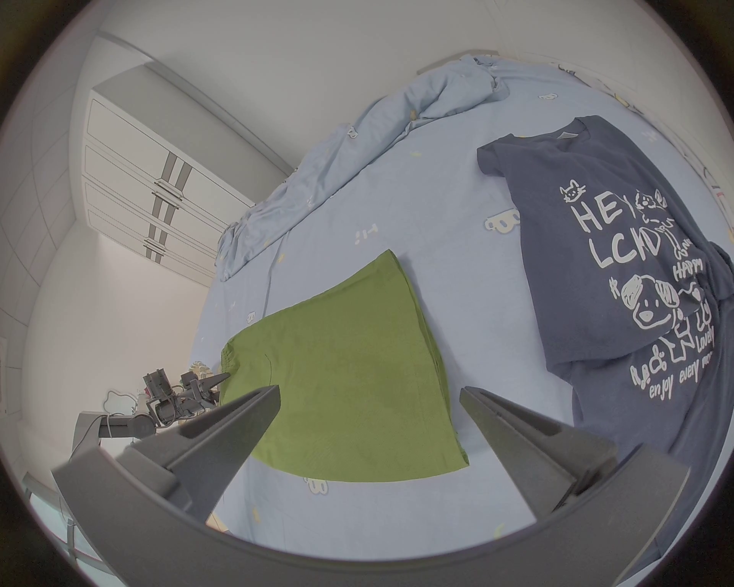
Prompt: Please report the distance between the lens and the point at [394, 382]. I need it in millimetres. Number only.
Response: 196

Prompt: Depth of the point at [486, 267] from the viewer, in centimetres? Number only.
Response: 20.6

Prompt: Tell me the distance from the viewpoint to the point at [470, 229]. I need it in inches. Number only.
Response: 9.3

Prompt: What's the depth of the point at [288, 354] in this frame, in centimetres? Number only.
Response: 32.0

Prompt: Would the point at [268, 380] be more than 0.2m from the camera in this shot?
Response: yes

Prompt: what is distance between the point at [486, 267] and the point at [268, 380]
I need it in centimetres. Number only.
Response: 38.7

